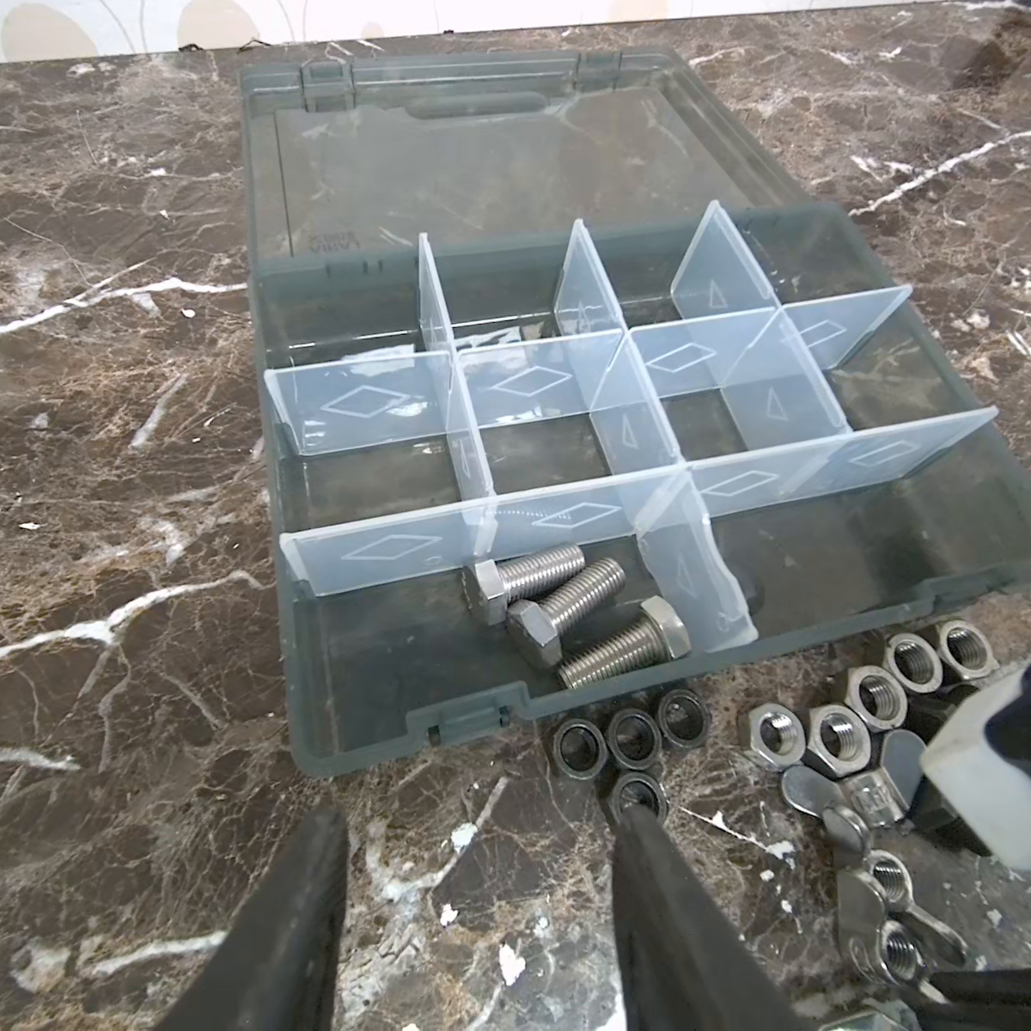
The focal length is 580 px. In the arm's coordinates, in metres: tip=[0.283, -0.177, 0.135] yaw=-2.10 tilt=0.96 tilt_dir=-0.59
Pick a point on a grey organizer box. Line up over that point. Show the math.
Grey organizer box: pixel (722, 388)
Where the gripper would land: (441, 848)
Gap right in the picture ≈ 0.139 m
Gap up in the picture ≈ 0.194 m
Picture right, in the arm's axes = (cos(yaw), sin(yaw)) = (cos(-2.10), sin(-2.10)) = (-0.505, -0.863)
Picture up, in the arm's axes = (-sin(yaw), cos(yaw)) = (0.863, -0.505)
Move = gap right × picture right + gap up × picture up = 0.139 × (-0.505, -0.863) + 0.194 × (0.863, -0.505) = (0.097, -0.218) m
New position = tip + move = (0.283, -0.177) + (0.097, -0.218) = (0.380, -0.395) m
Distance to move = √(0.097² + (-0.218)²) = 0.239 m
Already lined up (within 0.02 m)? 0.239 ≥ 0.02, so no
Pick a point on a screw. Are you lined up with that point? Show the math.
Screw: pixel (539, 620)
Where the gripper would land: (441, 848)
Gap right in the picture ≈ 0.034 m
Gap up in the picture ≈ 0.071 m
Picture right, in the arm's axes = (cos(yaw), sin(yaw)) = (cos(-2.10), sin(-2.10)) = (-0.505, -0.863)
Picture up, in the arm's axes = (-sin(yaw), cos(yaw)) = (0.863, -0.505)
Move = gap right × picture right + gap up × picture up = 0.034 × (-0.505, -0.863) + 0.071 × (0.863, -0.505) = (0.044, -0.065) m
New position = tip + move = (0.283, -0.177) + (0.044, -0.065) = (0.327, -0.242) m
Distance to move = √(0.044² + (-0.065)²) = 0.078 m
Lined up (within 0.02 m)? 0.078 ≥ 0.02, so no
